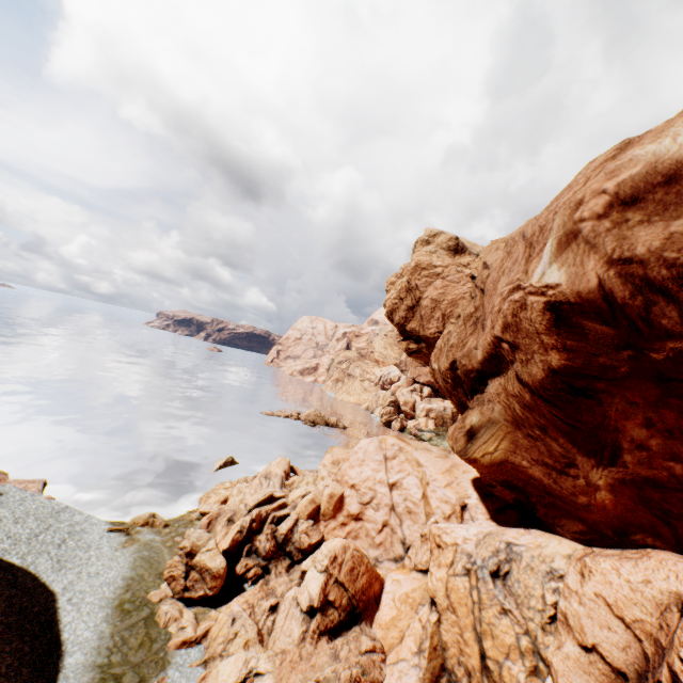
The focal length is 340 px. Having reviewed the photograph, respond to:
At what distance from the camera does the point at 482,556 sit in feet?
47.6

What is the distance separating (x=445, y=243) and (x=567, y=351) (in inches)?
2180

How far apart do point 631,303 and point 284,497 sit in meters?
23.1

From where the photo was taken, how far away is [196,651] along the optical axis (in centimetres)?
1627

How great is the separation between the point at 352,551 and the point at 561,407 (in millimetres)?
12730

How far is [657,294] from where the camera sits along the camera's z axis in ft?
29.6

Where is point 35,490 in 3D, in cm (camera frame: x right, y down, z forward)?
(-2364, 1151, 2641)

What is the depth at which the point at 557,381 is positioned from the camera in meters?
11.4

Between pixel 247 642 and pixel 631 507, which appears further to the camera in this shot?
pixel 247 642

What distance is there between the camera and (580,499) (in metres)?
12.4

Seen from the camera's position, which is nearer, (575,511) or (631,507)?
(631,507)

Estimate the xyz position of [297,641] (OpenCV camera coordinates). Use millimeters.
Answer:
(-2014, 13663, 15531)

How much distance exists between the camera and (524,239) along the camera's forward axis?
14.0 metres

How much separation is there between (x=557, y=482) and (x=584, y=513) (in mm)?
1324

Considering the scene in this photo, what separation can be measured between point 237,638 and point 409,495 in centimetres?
1142

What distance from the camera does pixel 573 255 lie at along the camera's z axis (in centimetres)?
1038

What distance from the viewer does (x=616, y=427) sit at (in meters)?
11.0

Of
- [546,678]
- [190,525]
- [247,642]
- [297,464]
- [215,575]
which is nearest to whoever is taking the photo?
[546,678]

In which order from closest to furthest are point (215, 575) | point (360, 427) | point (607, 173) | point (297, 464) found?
1. point (607, 173)
2. point (215, 575)
3. point (297, 464)
4. point (360, 427)

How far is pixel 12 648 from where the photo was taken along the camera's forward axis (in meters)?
13.4

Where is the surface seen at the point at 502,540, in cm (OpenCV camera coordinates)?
(680, 842, 1445)

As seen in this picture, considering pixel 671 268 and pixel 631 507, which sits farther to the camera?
pixel 631 507

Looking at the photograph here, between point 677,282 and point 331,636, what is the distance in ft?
62.8
